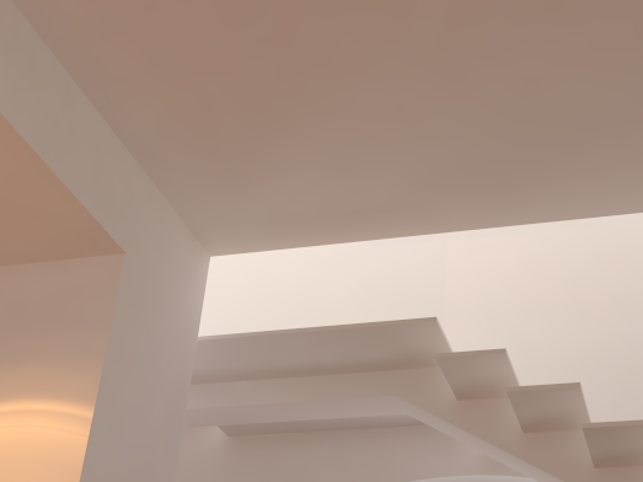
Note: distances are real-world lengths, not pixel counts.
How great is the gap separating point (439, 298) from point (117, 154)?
231cm

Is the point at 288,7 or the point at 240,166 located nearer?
the point at 288,7

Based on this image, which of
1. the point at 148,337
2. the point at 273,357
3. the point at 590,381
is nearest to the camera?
the point at 148,337

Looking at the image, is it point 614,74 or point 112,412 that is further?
point 112,412

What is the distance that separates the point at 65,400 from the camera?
404 cm

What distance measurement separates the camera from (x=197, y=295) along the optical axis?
4.91 m

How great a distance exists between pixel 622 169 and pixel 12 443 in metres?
2.52

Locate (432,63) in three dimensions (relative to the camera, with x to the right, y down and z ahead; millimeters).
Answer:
(389, -624, 3817)

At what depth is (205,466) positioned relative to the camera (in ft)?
19.4

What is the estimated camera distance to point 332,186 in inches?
178

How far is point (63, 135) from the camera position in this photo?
156 inches

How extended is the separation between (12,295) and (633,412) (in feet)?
9.76

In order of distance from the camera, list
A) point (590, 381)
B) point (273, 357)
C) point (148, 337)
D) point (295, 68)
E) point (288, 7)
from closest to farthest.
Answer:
point (288, 7) → point (295, 68) → point (148, 337) → point (273, 357) → point (590, 381)

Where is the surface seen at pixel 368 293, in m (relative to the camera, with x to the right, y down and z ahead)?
(0.27, 0.30, 6.17)

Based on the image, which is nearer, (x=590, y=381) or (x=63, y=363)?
(x=63, y=363)

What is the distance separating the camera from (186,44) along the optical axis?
3.85 m

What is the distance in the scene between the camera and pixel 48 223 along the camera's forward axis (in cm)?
417

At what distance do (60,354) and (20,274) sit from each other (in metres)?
0.46

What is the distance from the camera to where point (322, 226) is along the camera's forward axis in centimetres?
479

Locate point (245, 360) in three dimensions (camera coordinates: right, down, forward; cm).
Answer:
(-35, 56, 513)

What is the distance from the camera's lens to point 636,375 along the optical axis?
5.41m

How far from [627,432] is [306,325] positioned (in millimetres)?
2386

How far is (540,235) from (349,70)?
97.2 inches
